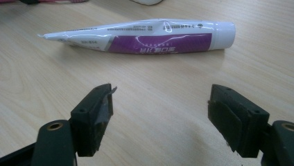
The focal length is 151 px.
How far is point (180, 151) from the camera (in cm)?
12.0
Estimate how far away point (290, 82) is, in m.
0.14
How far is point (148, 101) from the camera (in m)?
0.14
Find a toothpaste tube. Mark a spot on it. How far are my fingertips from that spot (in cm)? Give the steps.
Where the fingertips would meet: at (158, 91), depth ≈ 11.2 cm
Toothpaste tube: at (145, 36), depth ≈ 15.5 cm
Forward = object depth - fingertip depth = 15.5 - 11.2 = 4.3 cm
Right of the fingertips ≈ -1.0 cm
Down from the fingertips ≈ -5.4 cm
Distance = √(forward² + right² + down²) = √(4.3² + (-1.0)² + (-5.4)²) = 7.0 cm
